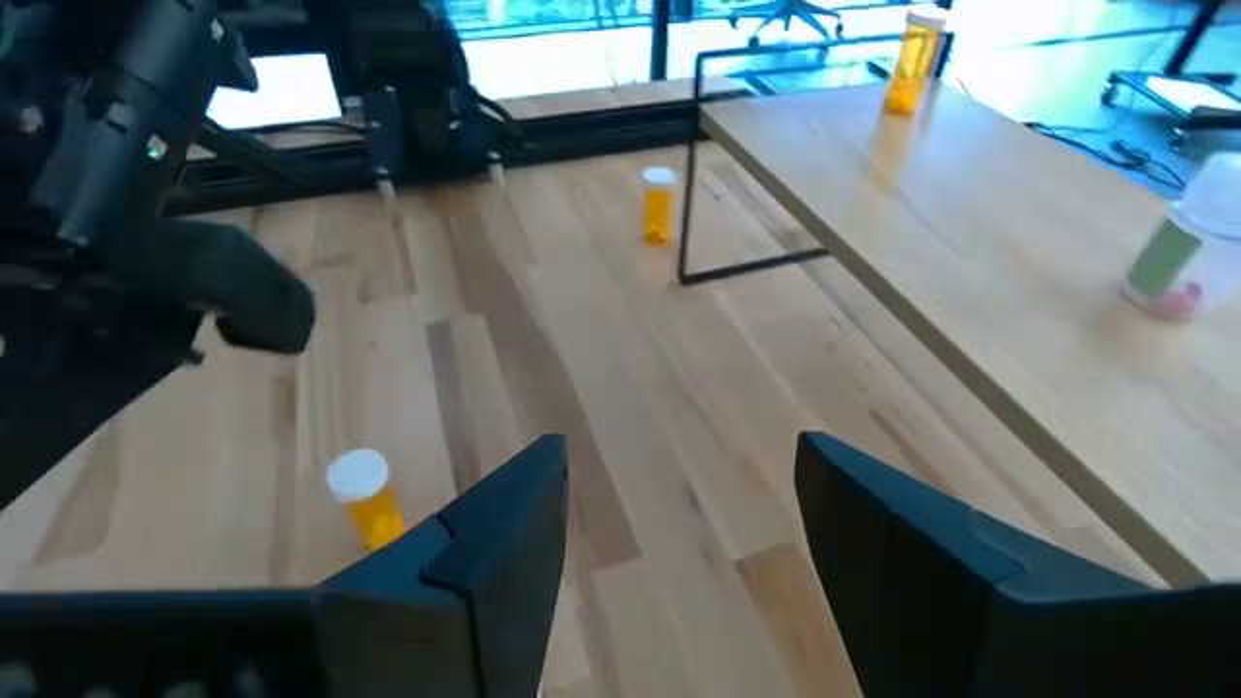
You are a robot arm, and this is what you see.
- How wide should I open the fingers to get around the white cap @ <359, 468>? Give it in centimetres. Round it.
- The width of the white cap @ <359, 468> is 3 centimetres.
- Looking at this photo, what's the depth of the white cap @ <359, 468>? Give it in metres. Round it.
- The depth of the white cap @ <359, 468> is 0.30 metres.
